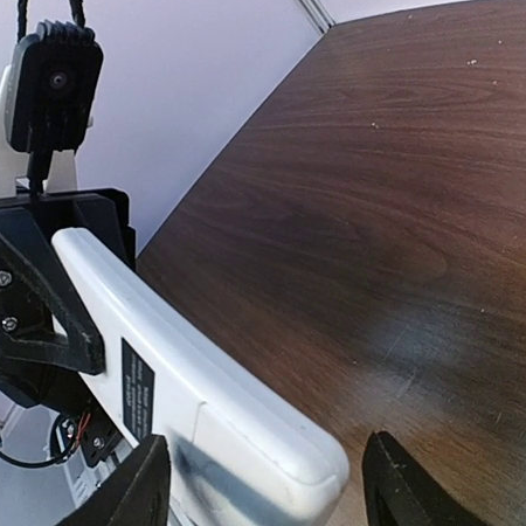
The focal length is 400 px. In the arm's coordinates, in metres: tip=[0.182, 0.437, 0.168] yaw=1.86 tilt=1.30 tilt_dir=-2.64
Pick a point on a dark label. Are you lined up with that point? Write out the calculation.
Dark label: at (139, 376)
Spot straight below the gripper: (266, 455)
Offset right in the image ~ -0.021 m
Offset up in the image ~ 0.019 m
Image right, in the arm's axes = (cos(yaw), sin(yaw)) = (cos(1.86), sin(1.86)) = (-0.285, 0.958)
Image up, in the arm's axes = (-sin(yaw), cos(yaw)) = (-0.958, -0.285)
Move = offset right * image right + offset up * image up = -0.021 * (-0.285, 0.958) + 0.019 * (-0.958, -0.285) = (-0.012, -0.026) m
Target = tip + move = (0.182, 0.437) + (-0.012, -0.026) = (0.170, 0.411) m
Distance to move = sqrt((-0.012)**2 + (-0.026)**2) = 0.029 m
Lined up (within 0.02 m)? 0.029 >= 0.02, so no
